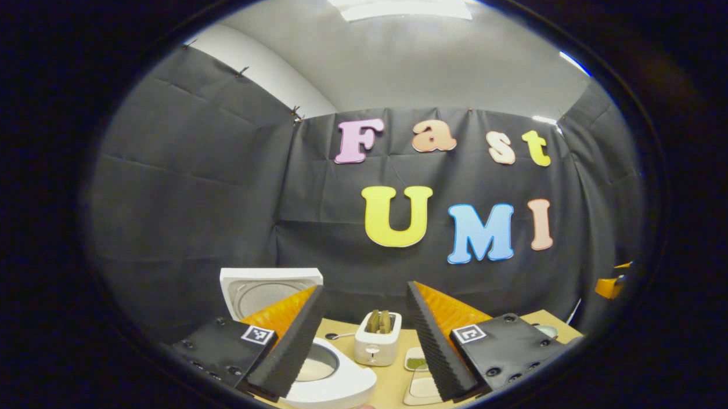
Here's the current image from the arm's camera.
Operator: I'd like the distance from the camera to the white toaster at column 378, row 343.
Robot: It's about 0.411 metres away.
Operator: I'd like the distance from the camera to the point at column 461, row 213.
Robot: It's about 0.816 metres away.
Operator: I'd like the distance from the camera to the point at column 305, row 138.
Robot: It's about 1.158 metres away.
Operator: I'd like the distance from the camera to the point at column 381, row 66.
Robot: It's about 1.583 metres away.
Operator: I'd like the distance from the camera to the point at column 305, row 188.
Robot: It's about 1.057 metres away.
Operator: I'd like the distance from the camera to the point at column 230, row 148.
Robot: It's about 0.727 metres away.
